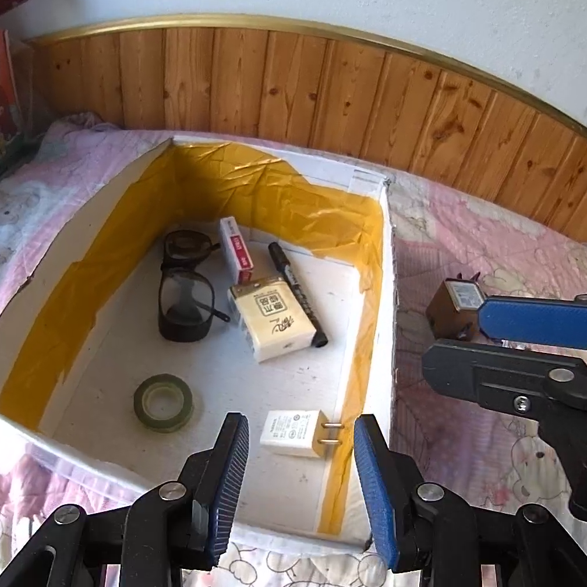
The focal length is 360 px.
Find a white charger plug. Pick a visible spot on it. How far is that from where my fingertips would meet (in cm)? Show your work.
Where the fingertips would meet: at (297, 424), depth ≈ 13.1 cm
White charger plug: at (294, 432), depth ≈ 24.1 cm
Forward = object depth - fingertip depth = 24.1 - 13.1 = 11.0 cm
Right of the fingertips ≈ -0.2 cm
Down from the fingertips ≈ 3.6 cm
Distance = √(forward² + right² + down²) = √(11.0² + (-0.2)² + 3.6²) = 11.6 cm
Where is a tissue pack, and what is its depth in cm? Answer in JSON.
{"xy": [271, 324], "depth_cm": 30.2}
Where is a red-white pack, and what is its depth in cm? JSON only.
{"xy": [238, 251], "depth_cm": 32.9}
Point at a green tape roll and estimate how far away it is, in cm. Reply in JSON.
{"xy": [163, 402], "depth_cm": 26.3}
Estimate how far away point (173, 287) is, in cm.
32.7
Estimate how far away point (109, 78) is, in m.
0.474
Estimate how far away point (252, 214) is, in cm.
37.0
